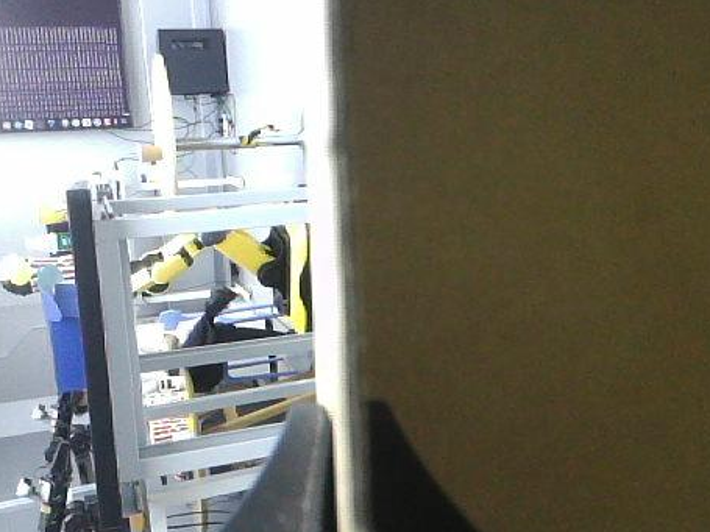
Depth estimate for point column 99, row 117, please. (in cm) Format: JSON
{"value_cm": 447}
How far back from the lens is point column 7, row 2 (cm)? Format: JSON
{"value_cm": 418}
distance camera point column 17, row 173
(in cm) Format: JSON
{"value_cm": 443}
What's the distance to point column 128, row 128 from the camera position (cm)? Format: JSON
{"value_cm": 455}
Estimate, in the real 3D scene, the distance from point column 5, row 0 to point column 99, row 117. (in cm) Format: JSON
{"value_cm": 77}
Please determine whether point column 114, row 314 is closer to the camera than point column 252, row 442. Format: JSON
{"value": true}
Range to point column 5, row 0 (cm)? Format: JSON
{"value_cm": 417}
